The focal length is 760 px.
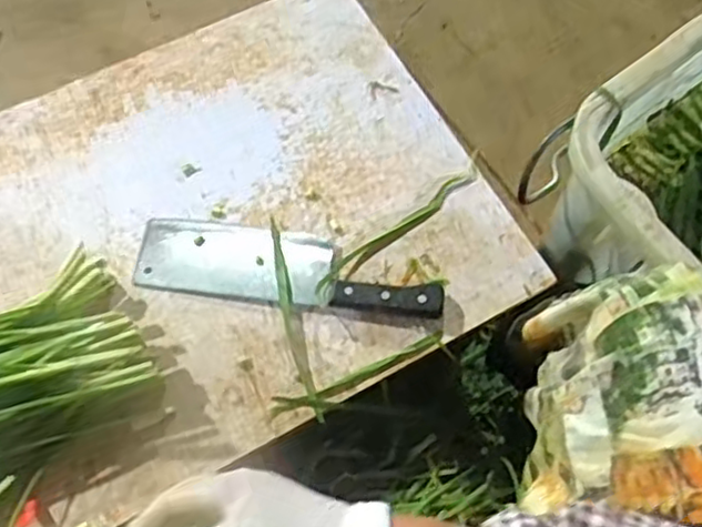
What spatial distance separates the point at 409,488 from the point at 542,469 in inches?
5.13

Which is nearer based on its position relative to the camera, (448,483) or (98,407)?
(98,407)

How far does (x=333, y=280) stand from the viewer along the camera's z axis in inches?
26.56

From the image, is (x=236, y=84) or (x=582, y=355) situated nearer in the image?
(x=582, y=355)

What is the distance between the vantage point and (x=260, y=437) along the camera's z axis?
62.5 cm

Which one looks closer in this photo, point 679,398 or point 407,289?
point 679,398

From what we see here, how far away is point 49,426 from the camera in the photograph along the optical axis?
59.5 centimetres

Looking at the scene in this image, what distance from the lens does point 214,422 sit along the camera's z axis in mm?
629

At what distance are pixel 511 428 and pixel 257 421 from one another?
327mm

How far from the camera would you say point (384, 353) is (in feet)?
2.14

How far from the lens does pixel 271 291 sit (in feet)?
2.19

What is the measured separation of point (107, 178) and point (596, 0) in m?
0.84

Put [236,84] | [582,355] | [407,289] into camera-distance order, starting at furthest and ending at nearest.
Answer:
[236,84], [407,289], [582,355]

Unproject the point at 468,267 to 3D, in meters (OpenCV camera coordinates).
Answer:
(0.106, 0.004, 0.685)

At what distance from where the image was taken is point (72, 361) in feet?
1.97

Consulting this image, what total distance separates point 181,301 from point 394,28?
661mm

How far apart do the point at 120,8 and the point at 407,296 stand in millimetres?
781

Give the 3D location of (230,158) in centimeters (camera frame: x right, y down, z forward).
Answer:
(-11.4, -10.0, 72.1)

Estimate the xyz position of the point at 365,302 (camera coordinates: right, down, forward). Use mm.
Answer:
(12, 34, 660)

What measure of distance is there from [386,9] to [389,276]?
2.079ft

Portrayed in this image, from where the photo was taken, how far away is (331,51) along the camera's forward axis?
2.503ft

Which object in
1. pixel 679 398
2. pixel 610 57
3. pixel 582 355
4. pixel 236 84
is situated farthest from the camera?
pixel 610 57

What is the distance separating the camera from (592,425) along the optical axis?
1.716 ft
